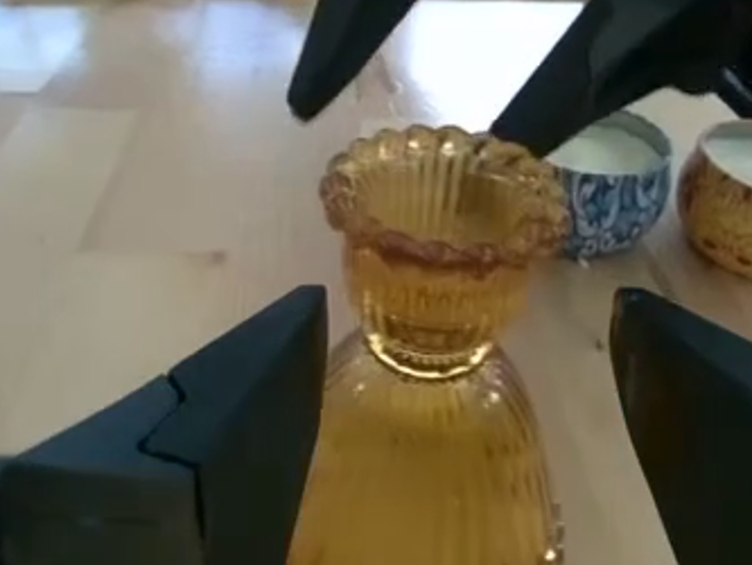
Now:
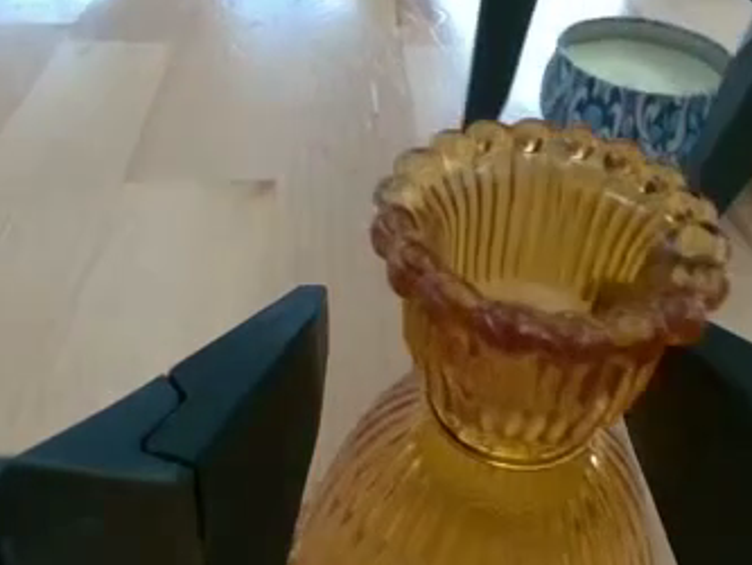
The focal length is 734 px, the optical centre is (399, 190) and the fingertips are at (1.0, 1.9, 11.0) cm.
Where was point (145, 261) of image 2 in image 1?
[96, 332]
